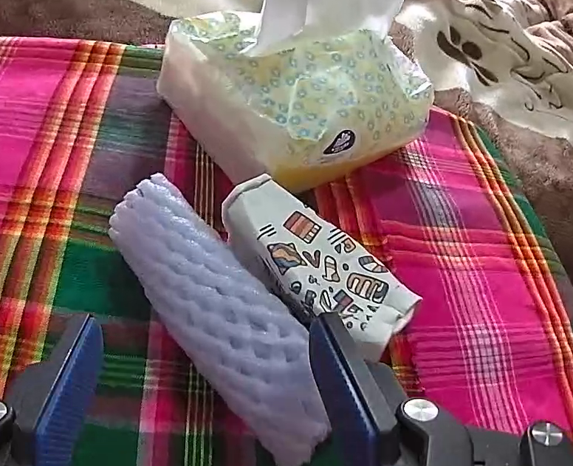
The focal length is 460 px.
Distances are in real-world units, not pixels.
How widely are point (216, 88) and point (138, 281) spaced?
92 mm

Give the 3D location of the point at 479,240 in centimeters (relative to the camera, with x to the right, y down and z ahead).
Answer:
(11.3, 0.6, 24.9)

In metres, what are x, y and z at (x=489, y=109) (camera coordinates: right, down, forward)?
(0.267, -0.152, 0.532)

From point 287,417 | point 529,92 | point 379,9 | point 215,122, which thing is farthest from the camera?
point 529,92

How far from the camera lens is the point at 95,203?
0.18m

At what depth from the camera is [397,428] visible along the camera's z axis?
0.260 ft

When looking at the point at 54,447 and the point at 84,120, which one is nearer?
the point at 54,447

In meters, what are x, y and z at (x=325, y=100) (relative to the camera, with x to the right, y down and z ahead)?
(0.019, -0.060, 0.201)

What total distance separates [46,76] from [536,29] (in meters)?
1.10

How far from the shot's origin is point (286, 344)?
0.14 m

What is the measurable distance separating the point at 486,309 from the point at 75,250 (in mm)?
194

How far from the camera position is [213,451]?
0.14 meters

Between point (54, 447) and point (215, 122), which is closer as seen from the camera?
point (54, 447)

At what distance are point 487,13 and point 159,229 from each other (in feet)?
2.46

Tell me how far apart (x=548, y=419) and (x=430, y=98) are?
0.19 metres

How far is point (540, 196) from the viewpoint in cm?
47.8

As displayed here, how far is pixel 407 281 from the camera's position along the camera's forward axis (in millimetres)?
209

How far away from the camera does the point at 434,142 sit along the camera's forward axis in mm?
304

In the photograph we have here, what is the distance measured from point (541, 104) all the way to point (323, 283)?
680mm

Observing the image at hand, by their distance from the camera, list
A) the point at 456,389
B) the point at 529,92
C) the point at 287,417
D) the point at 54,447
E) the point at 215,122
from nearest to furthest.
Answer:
the point at 54,447, the point at 287,417, the point at 456,389, the point at 215,122, the point at 529,92

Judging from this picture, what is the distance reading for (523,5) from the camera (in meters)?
1.08

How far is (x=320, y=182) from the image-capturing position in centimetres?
23.0
